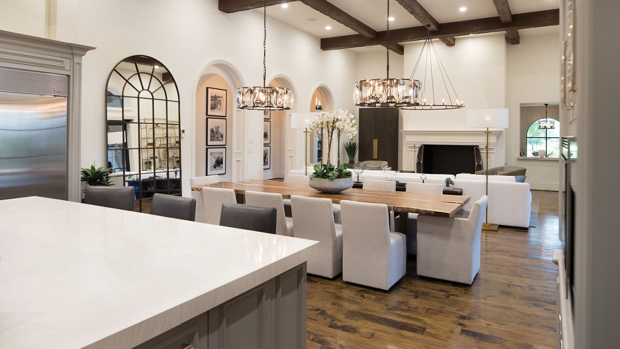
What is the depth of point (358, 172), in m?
5.074
